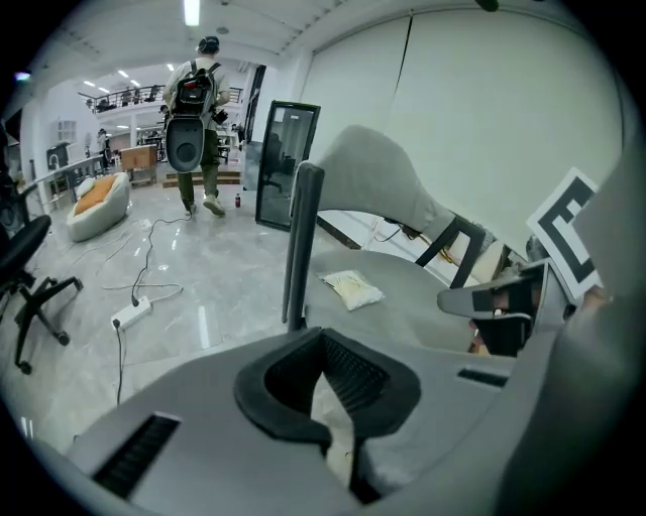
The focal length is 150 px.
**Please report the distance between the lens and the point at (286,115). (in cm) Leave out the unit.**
88.2

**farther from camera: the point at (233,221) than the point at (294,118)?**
Yes.

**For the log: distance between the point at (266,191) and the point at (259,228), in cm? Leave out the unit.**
32.3

